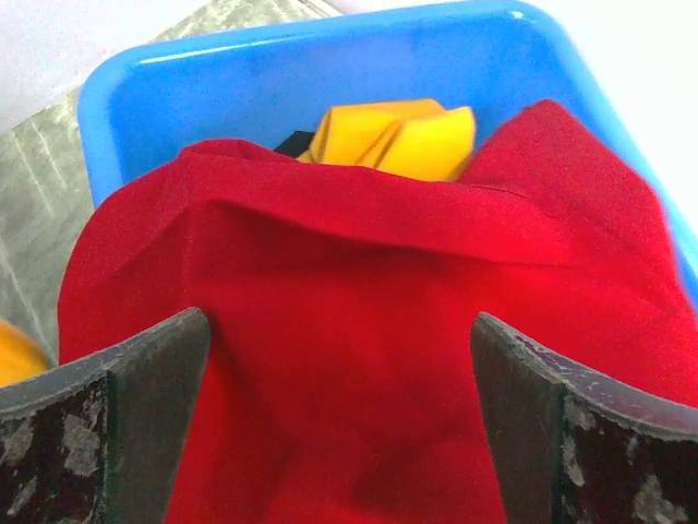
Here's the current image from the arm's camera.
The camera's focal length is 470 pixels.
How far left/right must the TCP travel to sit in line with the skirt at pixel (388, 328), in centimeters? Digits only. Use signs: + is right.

1.7

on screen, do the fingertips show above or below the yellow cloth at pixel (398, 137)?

below

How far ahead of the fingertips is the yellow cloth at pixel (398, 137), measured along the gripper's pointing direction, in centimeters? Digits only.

16.1

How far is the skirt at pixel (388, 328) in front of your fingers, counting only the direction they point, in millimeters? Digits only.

8

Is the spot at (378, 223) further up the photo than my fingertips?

yes

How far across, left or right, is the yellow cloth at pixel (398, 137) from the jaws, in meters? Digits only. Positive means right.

0.029

